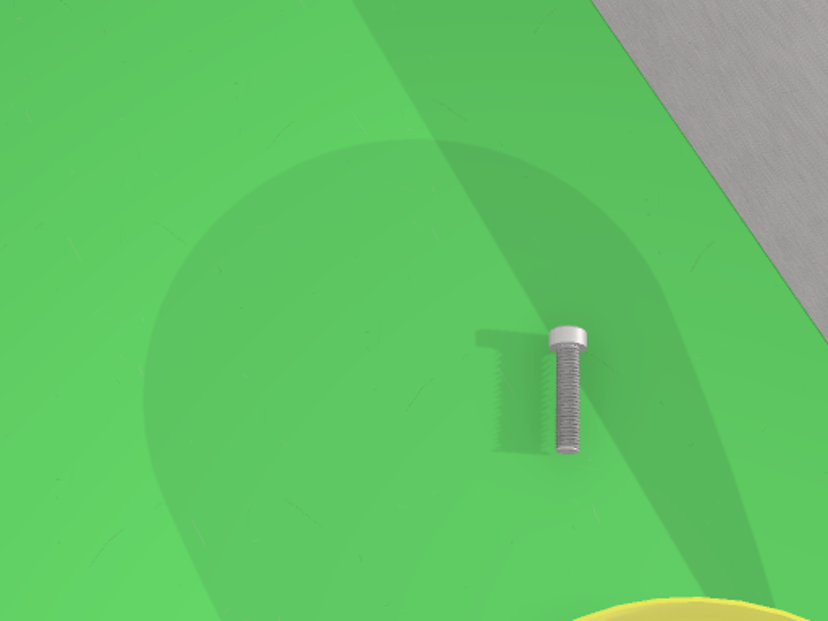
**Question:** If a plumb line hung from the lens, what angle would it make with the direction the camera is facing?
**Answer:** 22°.

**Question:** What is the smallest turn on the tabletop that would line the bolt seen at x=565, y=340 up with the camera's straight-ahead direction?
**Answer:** 2°.

